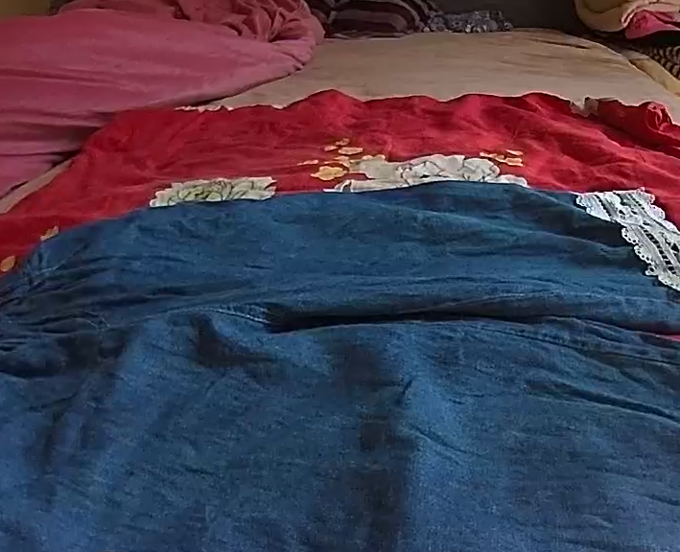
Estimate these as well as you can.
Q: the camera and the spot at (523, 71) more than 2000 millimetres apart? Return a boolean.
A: false
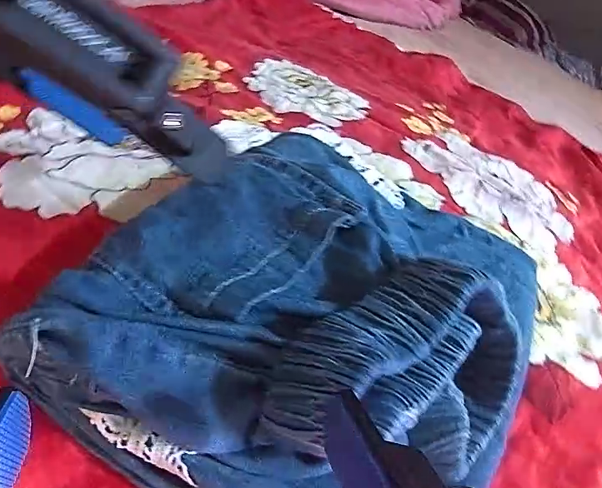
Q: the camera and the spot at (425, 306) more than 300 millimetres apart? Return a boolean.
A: false
